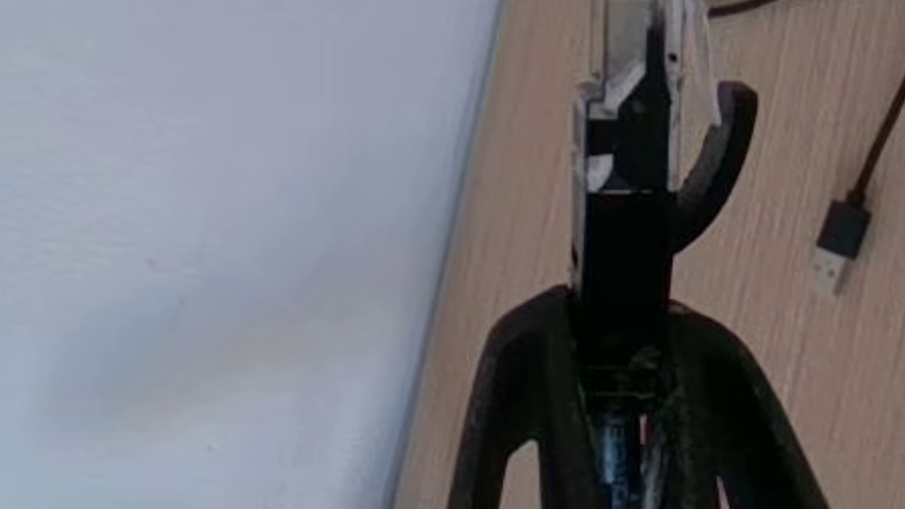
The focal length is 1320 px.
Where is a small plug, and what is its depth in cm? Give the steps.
Position in the image: (845, 225)
Endpoints: (820, 291), (856, 198)
Size in the image = √((856 − 820)² + (291 − 198)²) = 100 px
Real size ≈ 3.3 cm
Distance from the camera = focal length × real size / size in the image = 1320 × 3.3 / 100 = 43.6 cm
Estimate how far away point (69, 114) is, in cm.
44.2
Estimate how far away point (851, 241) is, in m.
0.431
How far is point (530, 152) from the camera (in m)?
0.542
